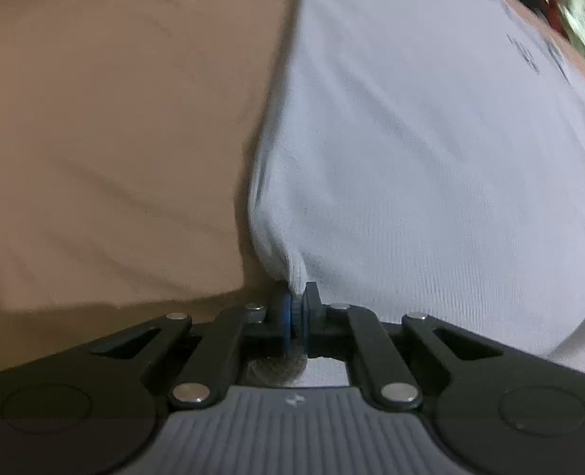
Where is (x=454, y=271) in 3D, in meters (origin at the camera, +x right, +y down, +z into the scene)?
(0.110, 0.024, 0.222)

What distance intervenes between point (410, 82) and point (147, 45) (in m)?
0.223

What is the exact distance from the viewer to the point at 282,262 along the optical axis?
187 mm

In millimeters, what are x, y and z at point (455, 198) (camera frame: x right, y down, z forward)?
(121, -29, 244)

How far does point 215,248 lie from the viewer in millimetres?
190

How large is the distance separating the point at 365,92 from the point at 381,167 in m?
0.069

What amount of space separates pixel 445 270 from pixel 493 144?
157 mm

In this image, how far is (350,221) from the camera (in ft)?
0.691

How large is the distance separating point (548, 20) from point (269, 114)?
1379 mm

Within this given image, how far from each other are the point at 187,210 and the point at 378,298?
0.119 metres

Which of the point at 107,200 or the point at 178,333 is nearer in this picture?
the point at 178,333

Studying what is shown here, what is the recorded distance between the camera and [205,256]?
0.187 meters

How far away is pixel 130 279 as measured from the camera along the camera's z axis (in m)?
0.171

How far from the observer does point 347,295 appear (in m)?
0.193

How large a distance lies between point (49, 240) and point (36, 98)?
0.111 metres

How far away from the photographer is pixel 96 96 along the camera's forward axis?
200 mm

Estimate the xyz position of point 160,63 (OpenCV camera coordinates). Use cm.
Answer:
(-9.7, -12.7, 22.5)

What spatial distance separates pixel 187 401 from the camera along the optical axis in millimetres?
61

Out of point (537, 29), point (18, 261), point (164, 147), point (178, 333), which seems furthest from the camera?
point (537, 29)

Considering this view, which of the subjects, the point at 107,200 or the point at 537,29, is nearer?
the point at 107,200

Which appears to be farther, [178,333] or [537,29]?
[537,29]

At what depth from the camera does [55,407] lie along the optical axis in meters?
0.052

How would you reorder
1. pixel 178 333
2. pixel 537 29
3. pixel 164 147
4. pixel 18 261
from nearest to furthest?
pixel 178 333 → pixel 18 261 → pixel 164 147 → pixel 537 29
